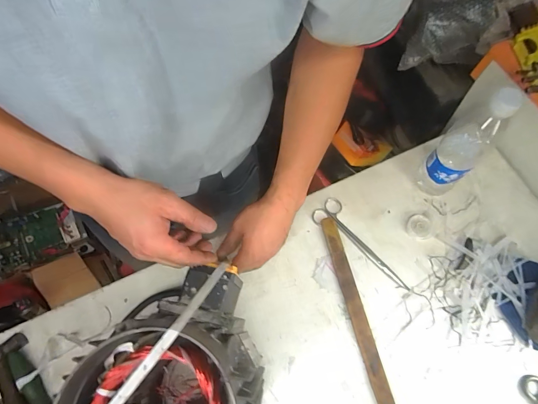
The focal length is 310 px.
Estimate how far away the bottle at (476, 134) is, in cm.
45.2
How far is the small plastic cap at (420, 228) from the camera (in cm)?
52.1
